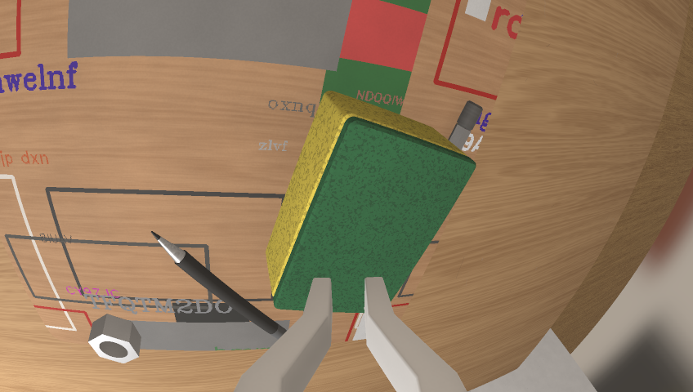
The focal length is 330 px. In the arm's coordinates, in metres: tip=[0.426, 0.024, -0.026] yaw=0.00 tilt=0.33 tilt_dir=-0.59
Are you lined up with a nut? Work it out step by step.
Nut: at (117, 334)
Going straight down, the gripper lands at: (335, 260)
Gap right in the image ≈ -0.139 m
Gap up in the image ≈ -0.063 m
Image right, in the arm's axes = (cos(yaw), sin(yaw)) = (cos(0.00), sin(0.00)) = (1.000, 0.000)
Image up, in the arm's axes = (-sin(yaw), cos(yaw)) = (0.000, 1.000)
Move = gap right × image right + gap up × image up = -0.139 × (1.000, 0.000) + (-0.063) × (0.000, 1.000) = (-0.139, -0.063) m
New position = tip + move = (0.426, 0.024) + (-0.139, -0.063) = (0.287, -0.039) m
Length of the move = √((-0.139)² + (-0.063)²) = 0.153 m
Lined up (within 0.02 m)? 0.153 ≥ 0.02, so no
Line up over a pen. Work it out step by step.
Pen: at (220, 288)
Going straight down, the gripper lands at: (335, 260)
Gap right in the image ≈ -0.060 m
Gap up in the image ≈ -0.039 m
Image right, in the arm's axes = (cos(yaw), sin(yaw)) = (cos(0.00), sin(0.00)) = (1.000, 0.000)
Image up, in the arm's axes = (-sin(yaw), cos(yaw)) = (0.000, 1.000)
Move = gap right × image right + gap up × image up = -0.060 × (1.000, 0.000) + (-0.039) × (0.000, 1.000) = (-0.060, -0.039) m
New position = tip + move = (0.426, 0.024) + (-0.060, -0.039) = (0.366, -0.015) m
Length of the move = √((-0.060)² + (-0.039)²) = 0.072 m
Lined up before the move (within 0.02 m)? 0.072 ≥ 0.02, so no
